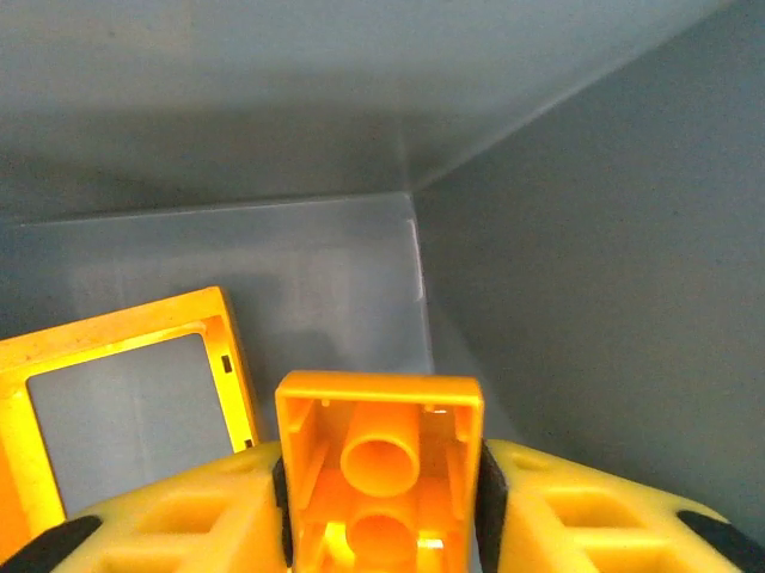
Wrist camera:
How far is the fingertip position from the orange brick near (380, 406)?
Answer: Approximately 22 millimeters.
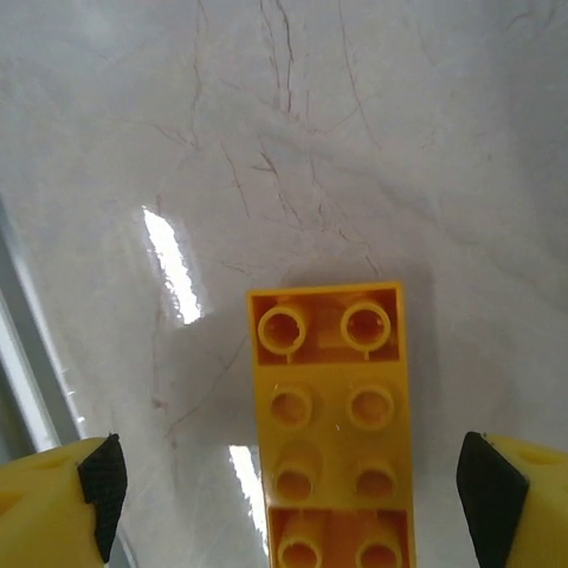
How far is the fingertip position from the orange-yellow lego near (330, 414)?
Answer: Approximately 12 millimeters.
